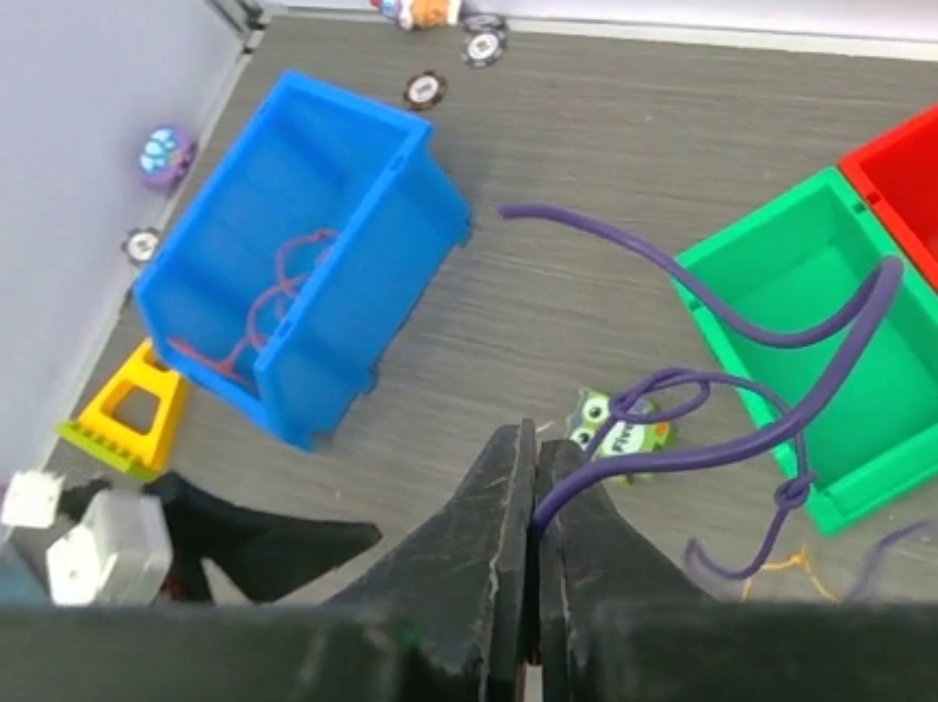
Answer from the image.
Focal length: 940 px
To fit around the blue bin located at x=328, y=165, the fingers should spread 17.7 cm.
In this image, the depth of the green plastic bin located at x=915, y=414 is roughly 56.8 cm.
